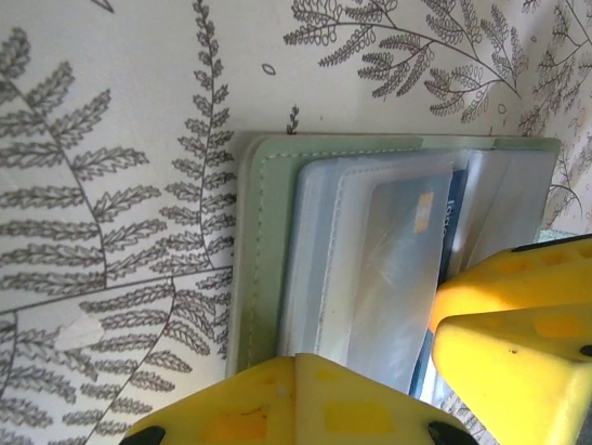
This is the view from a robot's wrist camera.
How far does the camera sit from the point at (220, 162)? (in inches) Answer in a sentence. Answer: The range from the camera to the point at (220, 162) is 3.1 inches.
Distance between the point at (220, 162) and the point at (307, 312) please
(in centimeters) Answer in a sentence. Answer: The Euclidean distance from the point at (220, 162) to the point at (307, 312) measures 3.8 centimeters.
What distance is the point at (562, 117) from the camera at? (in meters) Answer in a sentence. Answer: The point at (562, 117) sits 0.186 meters from the camera.
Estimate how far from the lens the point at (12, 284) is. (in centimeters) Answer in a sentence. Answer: The point at (12, 284) has a depth from the camera of 6.0 centimeters.
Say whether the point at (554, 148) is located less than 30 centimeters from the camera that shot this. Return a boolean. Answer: True
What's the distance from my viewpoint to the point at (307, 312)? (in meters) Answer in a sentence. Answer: From the viewpoint of this photo, the point at (307, 312) is 0.093 meters away.
